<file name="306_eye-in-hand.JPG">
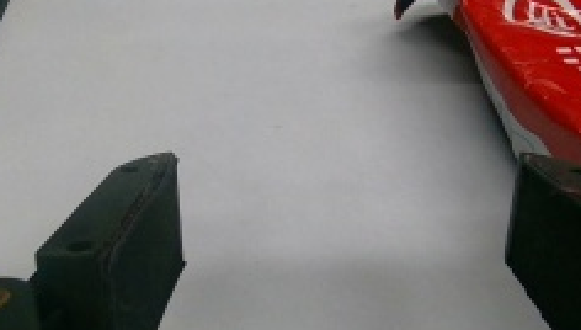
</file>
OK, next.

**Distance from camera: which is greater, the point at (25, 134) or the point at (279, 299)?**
the point at (25, 134)

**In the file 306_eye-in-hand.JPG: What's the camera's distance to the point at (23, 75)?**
18.0 centimeters

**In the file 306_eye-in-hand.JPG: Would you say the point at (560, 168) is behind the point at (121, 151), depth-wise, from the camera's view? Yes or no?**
no

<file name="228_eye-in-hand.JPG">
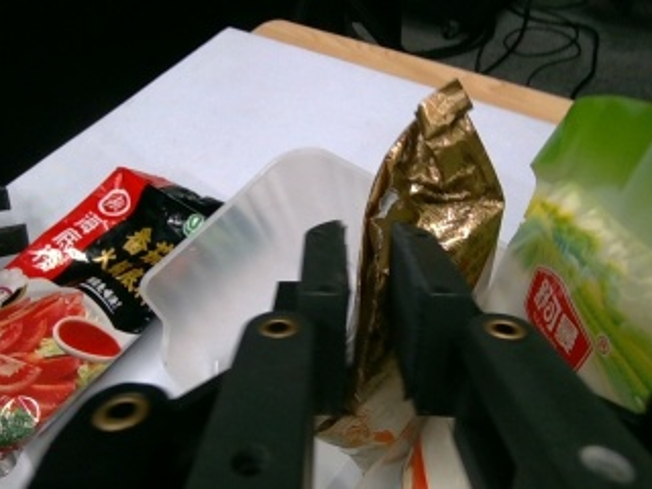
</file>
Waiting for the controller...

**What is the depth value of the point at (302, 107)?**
42.9 centimeters

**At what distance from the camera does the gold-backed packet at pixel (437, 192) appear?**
11.5 centimeters

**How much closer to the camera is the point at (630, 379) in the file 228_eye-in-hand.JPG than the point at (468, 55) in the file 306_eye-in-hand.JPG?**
9.3 centimeters

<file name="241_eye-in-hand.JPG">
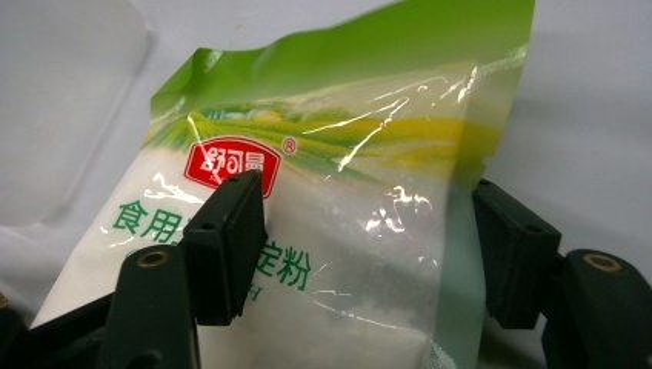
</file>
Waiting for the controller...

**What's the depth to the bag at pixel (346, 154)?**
8.3 centimeters

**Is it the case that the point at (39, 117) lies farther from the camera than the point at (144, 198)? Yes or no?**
yes

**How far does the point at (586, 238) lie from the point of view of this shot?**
9.5 centimeters

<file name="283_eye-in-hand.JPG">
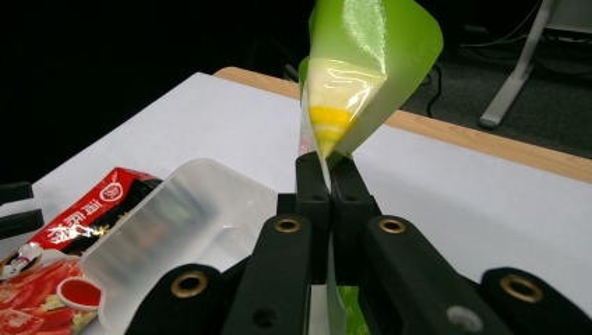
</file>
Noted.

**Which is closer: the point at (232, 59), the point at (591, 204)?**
the point at (591, 204)

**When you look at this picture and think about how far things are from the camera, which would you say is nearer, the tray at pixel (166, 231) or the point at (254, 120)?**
the tray at pixel (166, 231)

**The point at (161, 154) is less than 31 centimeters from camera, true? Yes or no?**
no

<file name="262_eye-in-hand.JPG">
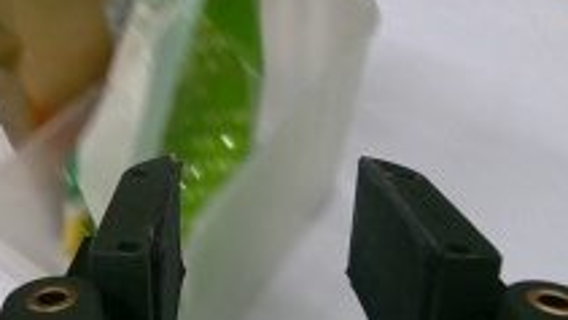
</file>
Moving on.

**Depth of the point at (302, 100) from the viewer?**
18.4 centimeters

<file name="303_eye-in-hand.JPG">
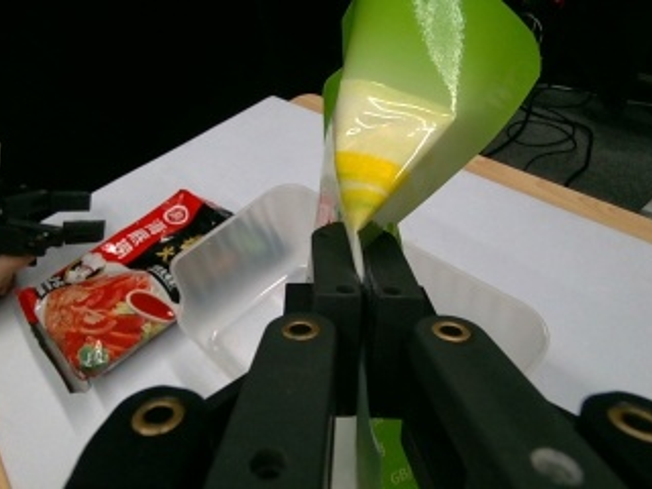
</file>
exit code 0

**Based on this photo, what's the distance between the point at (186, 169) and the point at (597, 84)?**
154.9 centimeters

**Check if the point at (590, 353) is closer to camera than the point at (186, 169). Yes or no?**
yes

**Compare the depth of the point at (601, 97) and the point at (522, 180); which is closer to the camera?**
the point at (522, 180)

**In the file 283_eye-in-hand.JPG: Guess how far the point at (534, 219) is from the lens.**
26.8 centimeters

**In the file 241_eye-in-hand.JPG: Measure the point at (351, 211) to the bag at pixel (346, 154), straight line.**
1.5 centimeters

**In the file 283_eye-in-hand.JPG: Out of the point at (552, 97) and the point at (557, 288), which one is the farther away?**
the point at (552, 97)

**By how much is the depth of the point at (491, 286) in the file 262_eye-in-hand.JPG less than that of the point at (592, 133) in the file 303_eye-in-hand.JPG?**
151.4 centimeters

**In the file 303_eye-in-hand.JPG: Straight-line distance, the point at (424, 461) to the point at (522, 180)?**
48.1 centimeters

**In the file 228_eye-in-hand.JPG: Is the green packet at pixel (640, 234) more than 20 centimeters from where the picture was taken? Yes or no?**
no

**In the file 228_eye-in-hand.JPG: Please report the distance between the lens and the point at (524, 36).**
149.8 centimeters

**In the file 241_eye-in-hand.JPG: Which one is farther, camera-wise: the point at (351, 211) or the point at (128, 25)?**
the point at (128, 25)

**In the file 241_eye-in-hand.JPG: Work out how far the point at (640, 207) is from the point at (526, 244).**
5.8 centimeters

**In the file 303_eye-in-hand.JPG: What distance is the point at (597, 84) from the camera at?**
154.8 centimeters

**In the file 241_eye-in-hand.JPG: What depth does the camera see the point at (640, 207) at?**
9.3 centimeters

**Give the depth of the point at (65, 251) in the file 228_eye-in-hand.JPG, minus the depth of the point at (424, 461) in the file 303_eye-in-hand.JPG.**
26.6 centimeters

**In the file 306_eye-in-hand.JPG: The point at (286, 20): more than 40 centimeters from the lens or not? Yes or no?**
no

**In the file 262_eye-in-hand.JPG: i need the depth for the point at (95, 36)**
22.6 centimeters

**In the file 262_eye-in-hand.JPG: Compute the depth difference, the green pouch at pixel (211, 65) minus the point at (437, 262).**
8.8 centimeters

